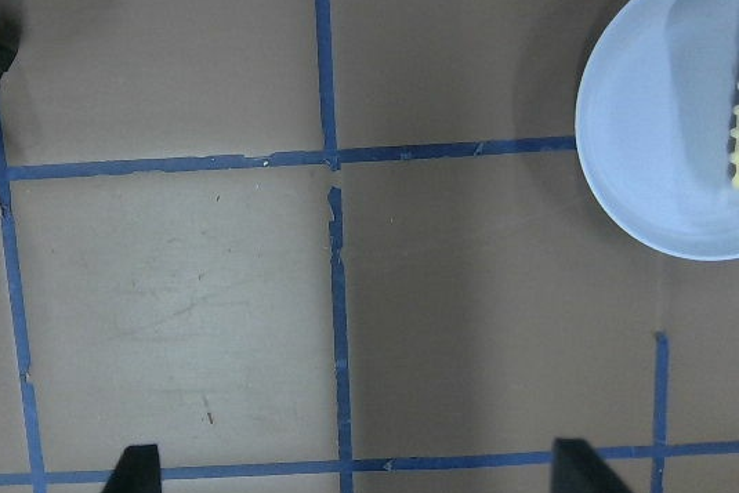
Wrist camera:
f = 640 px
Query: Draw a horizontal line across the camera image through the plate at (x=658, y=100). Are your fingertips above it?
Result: No
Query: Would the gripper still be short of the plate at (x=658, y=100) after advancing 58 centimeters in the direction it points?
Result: No
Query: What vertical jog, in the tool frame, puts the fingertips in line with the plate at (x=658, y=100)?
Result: 11.3 centimeters up
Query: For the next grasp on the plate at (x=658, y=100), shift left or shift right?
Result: Right
